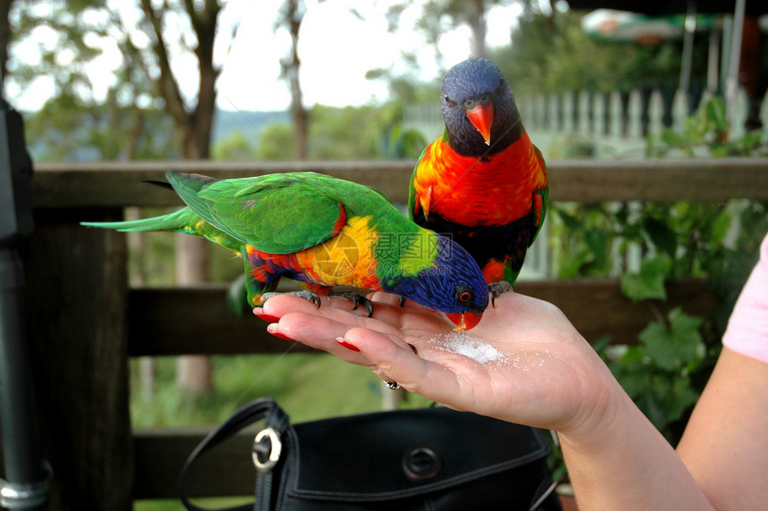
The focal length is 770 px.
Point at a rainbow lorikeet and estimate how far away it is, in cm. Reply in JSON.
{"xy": [325, 239], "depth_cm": 41.8}
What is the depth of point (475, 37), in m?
0.378
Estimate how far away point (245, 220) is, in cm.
42.6
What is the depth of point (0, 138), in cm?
50.9
